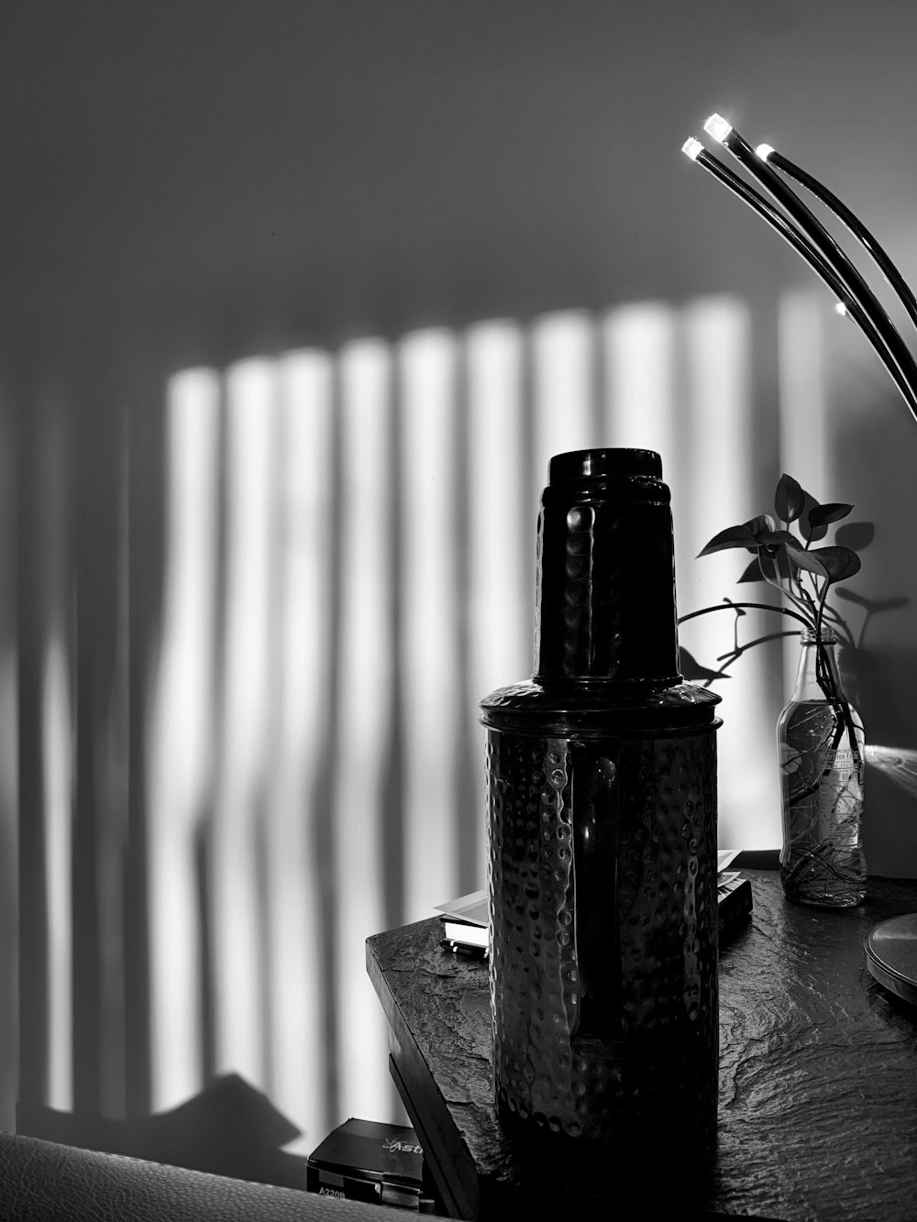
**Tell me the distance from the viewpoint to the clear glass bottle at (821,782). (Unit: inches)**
36.4 inches

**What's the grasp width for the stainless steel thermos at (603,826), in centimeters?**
9.6 centimeters

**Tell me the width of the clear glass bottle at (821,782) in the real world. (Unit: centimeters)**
5.3 centimeters

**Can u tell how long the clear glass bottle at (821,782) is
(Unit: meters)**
0.180 meters

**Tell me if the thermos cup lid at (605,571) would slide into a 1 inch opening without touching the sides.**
nope

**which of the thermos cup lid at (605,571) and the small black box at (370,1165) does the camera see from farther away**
the small black box

